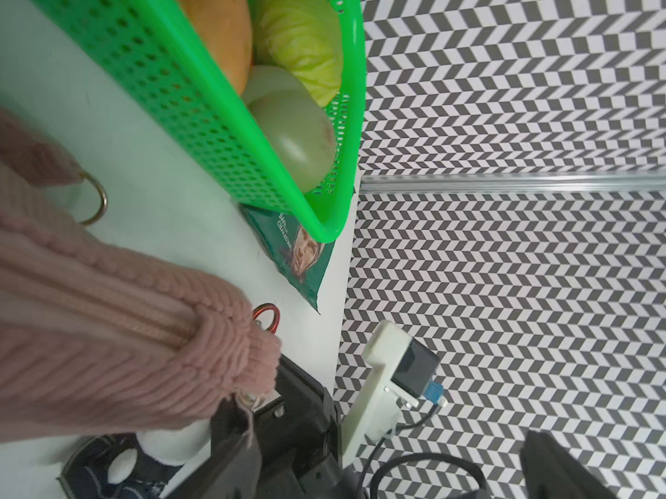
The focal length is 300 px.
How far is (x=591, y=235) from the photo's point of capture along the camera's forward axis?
2.103ft

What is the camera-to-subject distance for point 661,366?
55.0 centimetres

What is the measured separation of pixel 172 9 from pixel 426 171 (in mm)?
723

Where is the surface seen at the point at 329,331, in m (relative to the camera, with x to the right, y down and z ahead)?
(-0.003, 0.166, 0.627)

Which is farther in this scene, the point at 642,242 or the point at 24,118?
the point at 642,242

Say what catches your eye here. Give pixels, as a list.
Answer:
- decoration (167, 442)

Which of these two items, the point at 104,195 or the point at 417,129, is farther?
the point at 417,129

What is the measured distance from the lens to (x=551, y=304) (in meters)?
0.64

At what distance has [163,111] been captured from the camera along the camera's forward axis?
0.21 m

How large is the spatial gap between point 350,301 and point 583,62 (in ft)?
2.05

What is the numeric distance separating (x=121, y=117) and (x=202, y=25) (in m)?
0.08

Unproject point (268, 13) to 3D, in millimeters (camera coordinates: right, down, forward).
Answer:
(-49, -173, 245)

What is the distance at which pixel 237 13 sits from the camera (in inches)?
7.70

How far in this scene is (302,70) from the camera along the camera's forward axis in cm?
25.8

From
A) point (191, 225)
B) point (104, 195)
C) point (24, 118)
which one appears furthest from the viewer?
point (191, 225)

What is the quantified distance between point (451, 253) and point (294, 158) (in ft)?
1.94

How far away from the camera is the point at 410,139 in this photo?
0.67 metres

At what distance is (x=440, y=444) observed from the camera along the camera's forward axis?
2.136 ft
